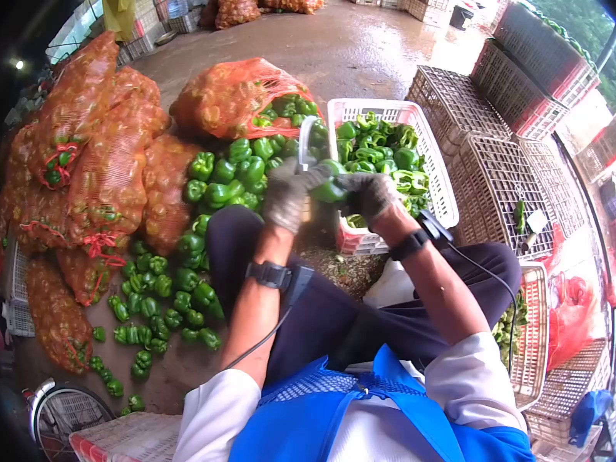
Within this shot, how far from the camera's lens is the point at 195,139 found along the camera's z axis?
908 millimetres

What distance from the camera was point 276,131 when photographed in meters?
0.801

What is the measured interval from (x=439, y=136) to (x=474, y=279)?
793 mm

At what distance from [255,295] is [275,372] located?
0.168 meters

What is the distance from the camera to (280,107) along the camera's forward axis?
86.1cm

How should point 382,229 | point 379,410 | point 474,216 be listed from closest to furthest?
point 379,410, point 382,229, point 474,216

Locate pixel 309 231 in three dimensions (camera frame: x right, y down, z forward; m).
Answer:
(0.004, 0.001, 0.866)

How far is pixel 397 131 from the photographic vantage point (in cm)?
78.4

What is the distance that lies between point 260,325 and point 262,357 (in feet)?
0.209

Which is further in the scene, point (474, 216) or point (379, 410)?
point (474, 216)

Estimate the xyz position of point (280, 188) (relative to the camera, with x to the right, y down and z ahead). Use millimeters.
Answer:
(-38, -59, 324)

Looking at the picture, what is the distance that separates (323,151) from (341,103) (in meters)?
0.206

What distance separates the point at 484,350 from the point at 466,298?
8.3 centimetres

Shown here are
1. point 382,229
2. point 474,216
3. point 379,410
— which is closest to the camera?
point 379,410

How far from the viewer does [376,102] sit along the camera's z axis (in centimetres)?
74.6

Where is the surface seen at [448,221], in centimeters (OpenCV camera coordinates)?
(41.5, -3.2, 61.3)

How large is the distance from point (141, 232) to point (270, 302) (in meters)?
0.740

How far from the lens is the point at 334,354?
356 mm

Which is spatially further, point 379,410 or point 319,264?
point 319,264

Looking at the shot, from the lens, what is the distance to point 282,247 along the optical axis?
1.125ft

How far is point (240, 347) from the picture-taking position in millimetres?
310

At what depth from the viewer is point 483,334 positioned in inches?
9.48
